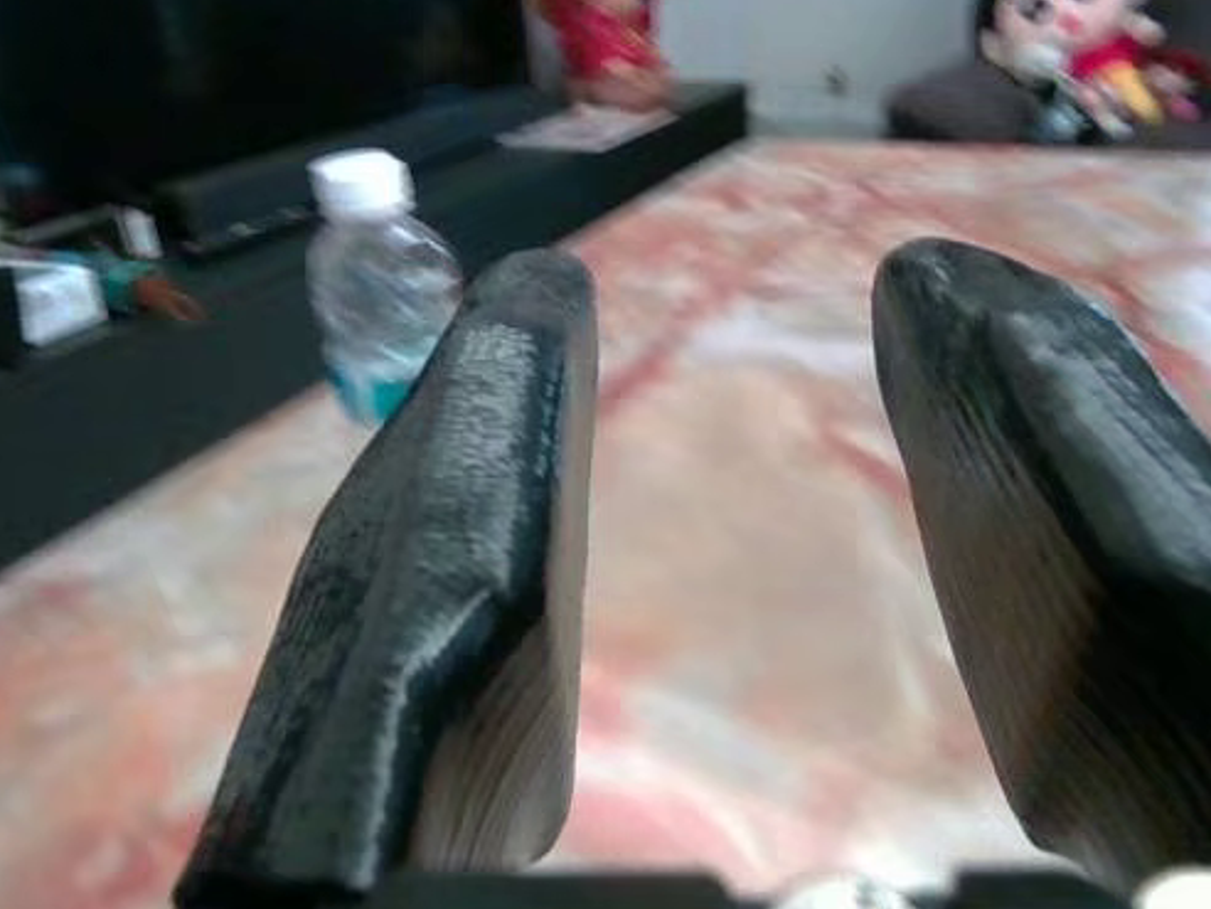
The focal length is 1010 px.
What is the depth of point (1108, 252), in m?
0.596
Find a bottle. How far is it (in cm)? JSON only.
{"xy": [380, 286], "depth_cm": 36.9}
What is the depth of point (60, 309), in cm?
102.9
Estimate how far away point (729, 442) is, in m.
0.429
